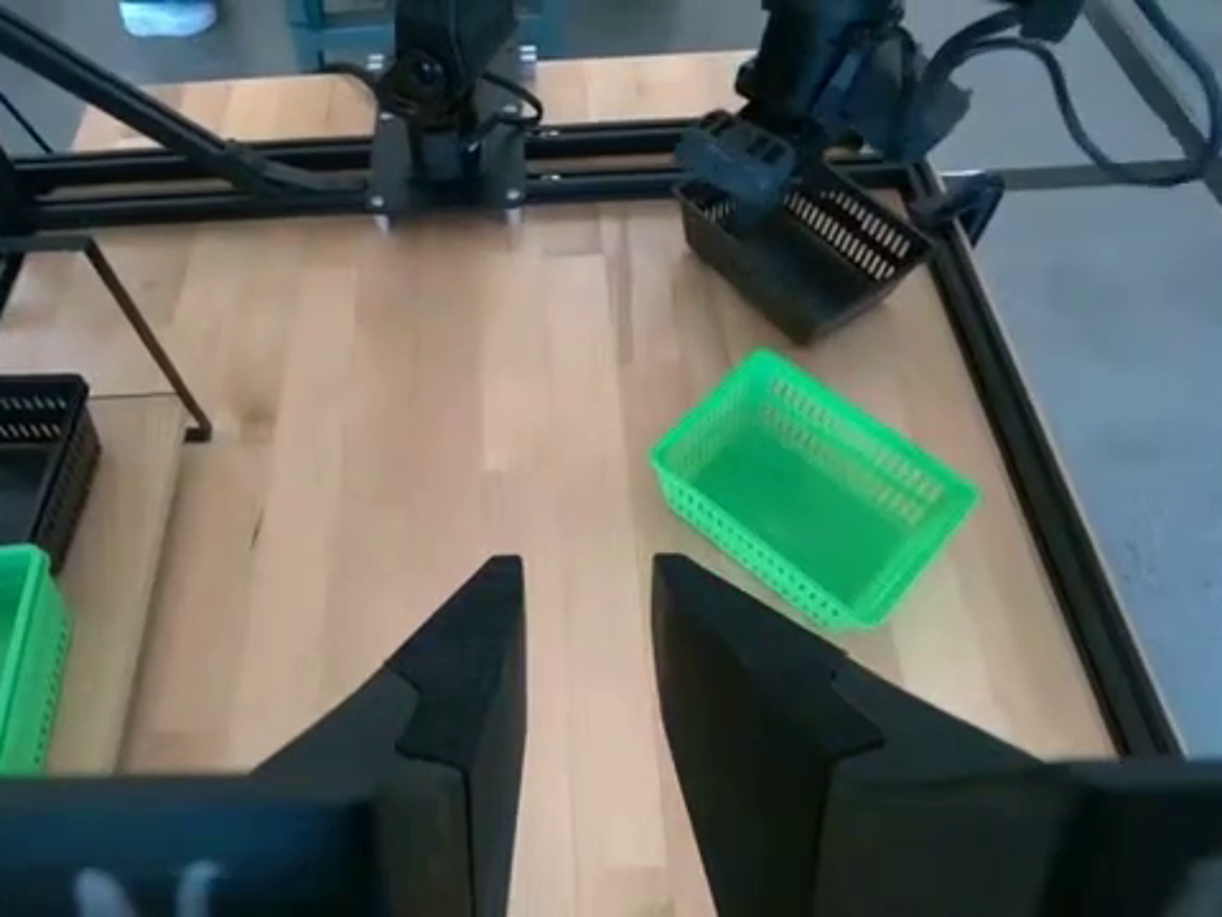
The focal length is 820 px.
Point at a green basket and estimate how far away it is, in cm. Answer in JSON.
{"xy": [803, 485], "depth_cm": 50.8}
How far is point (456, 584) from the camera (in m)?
0.490
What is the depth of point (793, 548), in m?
0.485
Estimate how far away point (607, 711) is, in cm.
44.4
